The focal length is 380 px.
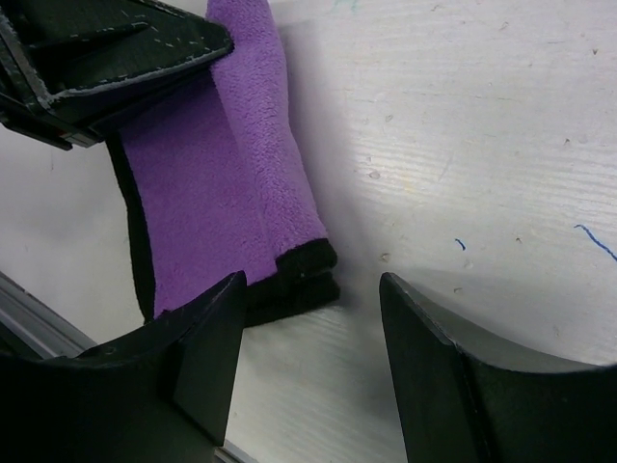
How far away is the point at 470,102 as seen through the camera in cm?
14.6

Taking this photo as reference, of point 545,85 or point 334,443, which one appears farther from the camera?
point 334,443

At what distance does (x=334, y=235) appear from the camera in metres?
0.17

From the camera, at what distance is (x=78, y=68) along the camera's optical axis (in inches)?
6.19

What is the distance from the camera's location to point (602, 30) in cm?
12.5

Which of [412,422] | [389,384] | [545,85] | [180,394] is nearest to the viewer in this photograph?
[180,394]

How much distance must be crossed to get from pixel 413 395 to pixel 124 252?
0.23 metres

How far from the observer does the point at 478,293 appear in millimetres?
140

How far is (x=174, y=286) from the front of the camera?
203 millimetres

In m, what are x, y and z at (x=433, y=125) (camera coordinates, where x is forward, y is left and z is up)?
(0.154, -0.048, 0.045)

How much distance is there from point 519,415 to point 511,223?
0.10 m

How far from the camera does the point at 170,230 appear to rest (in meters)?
0.21

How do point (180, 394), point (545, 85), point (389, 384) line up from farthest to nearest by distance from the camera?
point (389, 384) → point (545, 85) → point (180, 394)

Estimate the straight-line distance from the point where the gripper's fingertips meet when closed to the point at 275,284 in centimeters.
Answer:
1.9

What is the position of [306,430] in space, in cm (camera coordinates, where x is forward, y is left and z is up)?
(17.5, 0.5, -9.0)

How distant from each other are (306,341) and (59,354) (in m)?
0.23

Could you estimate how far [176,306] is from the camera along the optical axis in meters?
0.20

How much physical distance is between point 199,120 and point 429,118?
0.396 ft

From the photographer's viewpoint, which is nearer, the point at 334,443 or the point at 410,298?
the point at 410,298

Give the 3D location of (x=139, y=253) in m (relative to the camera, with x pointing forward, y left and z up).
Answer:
(0.222, 0.104, -0.009)

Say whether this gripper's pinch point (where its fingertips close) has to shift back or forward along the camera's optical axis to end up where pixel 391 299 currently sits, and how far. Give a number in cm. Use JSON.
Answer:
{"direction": "back", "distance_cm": 2.2}

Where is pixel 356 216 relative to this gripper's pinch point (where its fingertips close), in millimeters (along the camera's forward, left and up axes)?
(21, -19, 27)

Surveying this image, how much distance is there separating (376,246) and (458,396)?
98 millimetres

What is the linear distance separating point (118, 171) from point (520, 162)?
0.704 ft

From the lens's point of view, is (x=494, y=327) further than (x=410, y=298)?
Yes

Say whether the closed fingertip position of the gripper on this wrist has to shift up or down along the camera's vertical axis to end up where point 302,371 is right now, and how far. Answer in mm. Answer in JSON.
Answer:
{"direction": "down", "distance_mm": 45}

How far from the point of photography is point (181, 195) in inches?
8.23
